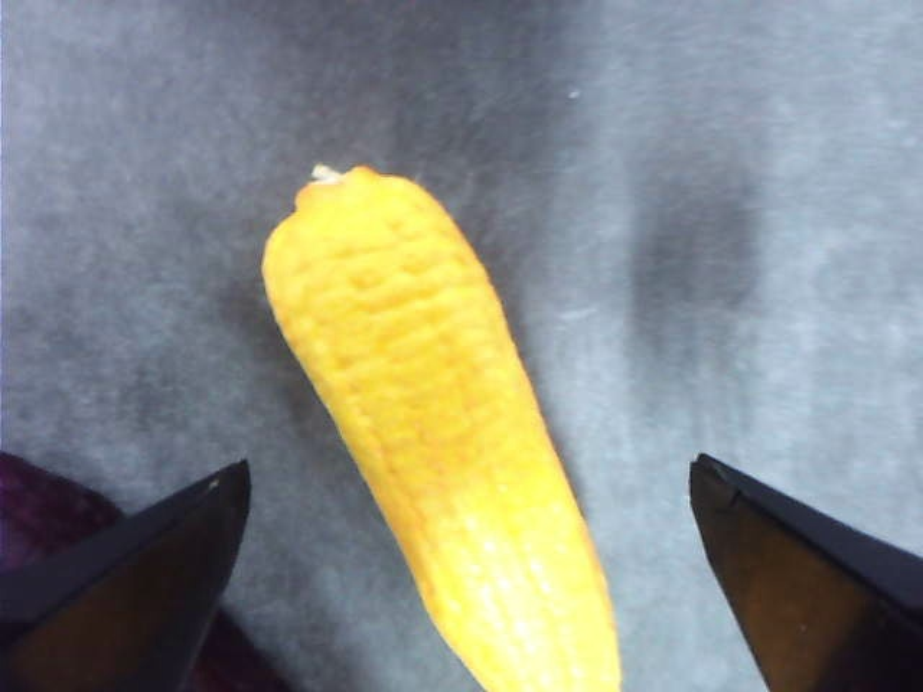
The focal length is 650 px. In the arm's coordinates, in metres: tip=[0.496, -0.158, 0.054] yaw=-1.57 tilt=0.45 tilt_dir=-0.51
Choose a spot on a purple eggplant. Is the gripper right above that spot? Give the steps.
Purple eggplant: at (49, 512)
Going straight down, the gripper lands at: (472, 479)
Offset right in the image ≈ -0.084 m
Offset up in the image ≈ -0.007 m
Image right, in the arm's axes = (cos(yaw), sin(yaw)) = (cos(-1.57), sin(-1.57)) = (0.001, -1.000)
Image up, in the arm's axes = (-sin(yaw), cos(yaw)) = (1.000, 0.001)
Move = offset right × image right + offset up × image up = -0.084 × (0.001, -1.000) + (-0.007) × (1.000, 0.001) = (-0.007, 0.084) m
Goal = tip + move = (0.496, -0.158) + (-0.007, 0.084) = (0.489, -0.074) m
Distance to move = √((-0.007)² + 0.084²) = 0.084 m
Lined up (within 0.02 m)? 0.084 ≥ 0.02, so no
